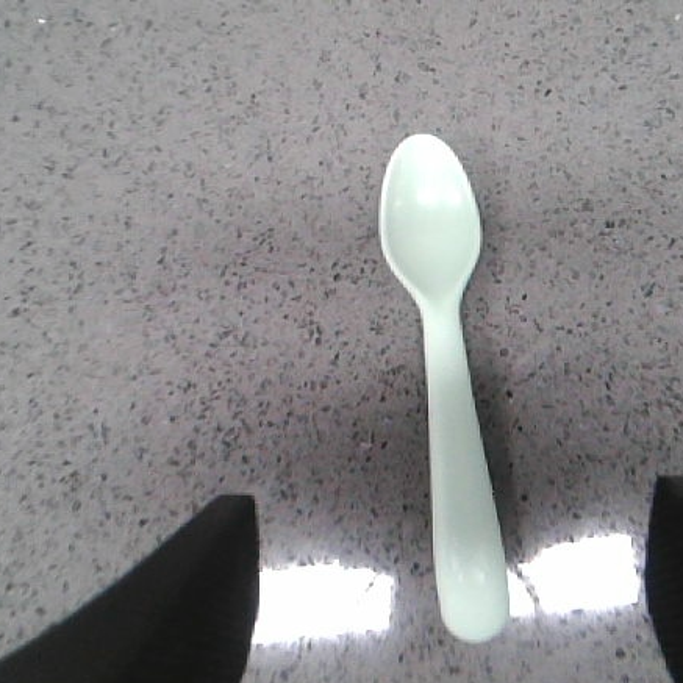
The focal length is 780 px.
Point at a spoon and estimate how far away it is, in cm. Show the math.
Location: (444, 377)
Edge pixels: (415, 134), (495, 634)
Apparent span = √((495 - 415)² + (634 - 134)²) = 506 px
Actual span ≈ 15.9 cm
Depth = focal length · actual span / apparent span = 780 · 15.9 / 506 = 24.5 cm
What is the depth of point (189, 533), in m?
0.099
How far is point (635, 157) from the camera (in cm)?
26.4
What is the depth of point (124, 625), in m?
0.079
